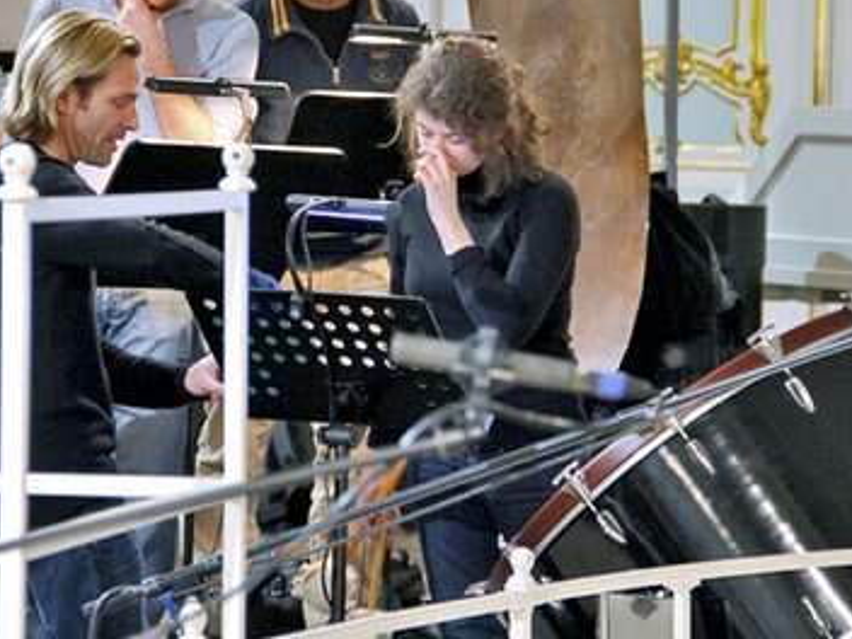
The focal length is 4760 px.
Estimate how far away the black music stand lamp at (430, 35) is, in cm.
973.4
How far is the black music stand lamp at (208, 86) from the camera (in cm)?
895.3
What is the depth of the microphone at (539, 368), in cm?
331.2
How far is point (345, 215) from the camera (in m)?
8.27
